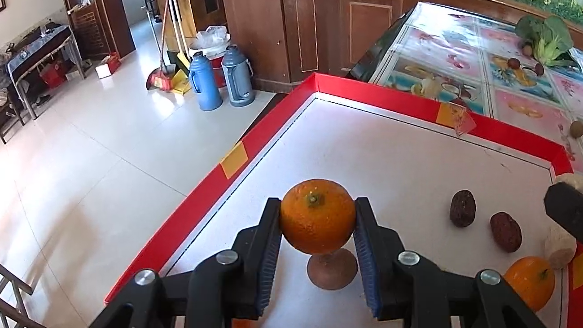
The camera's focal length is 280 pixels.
| the orange @ (317, 220) width (m) | 0.030 |
| distance camera to the orange @ (317, 220) (m) | 0.102 |
| est. distance the orange @ (317, 220) to the brown round fruit @ (504, 229) (m) | 0.130 |
